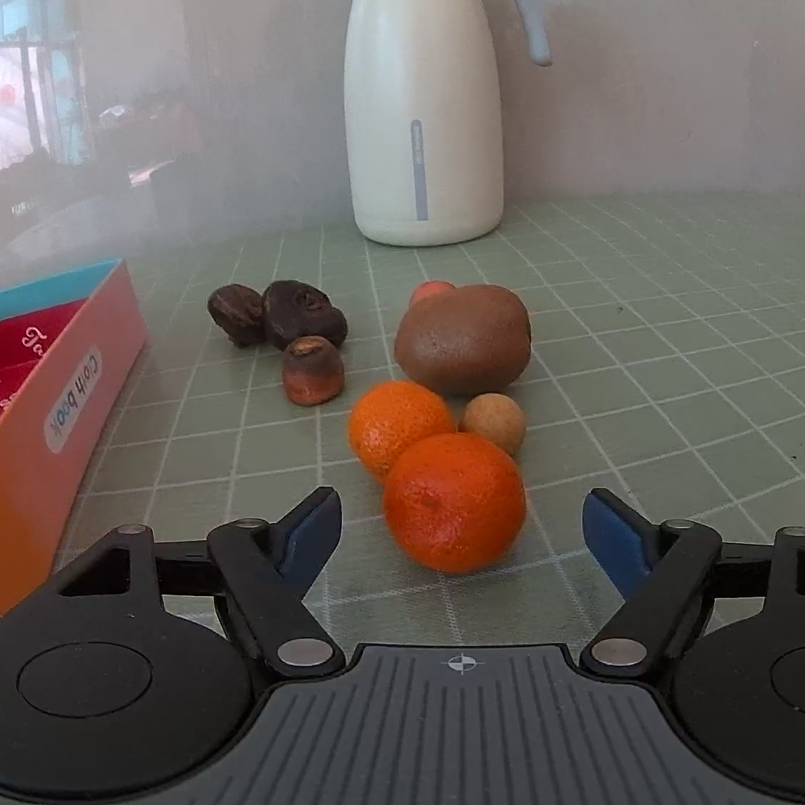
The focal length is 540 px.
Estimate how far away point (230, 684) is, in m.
0.051
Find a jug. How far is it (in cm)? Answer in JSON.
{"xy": [421, 76], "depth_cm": 35.0}
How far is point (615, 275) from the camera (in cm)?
35.4
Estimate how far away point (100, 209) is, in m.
0.446
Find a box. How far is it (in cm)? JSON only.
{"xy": [47, 393], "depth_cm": 17.4}
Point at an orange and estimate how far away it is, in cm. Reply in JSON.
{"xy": [453, 493], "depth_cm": 14.5}
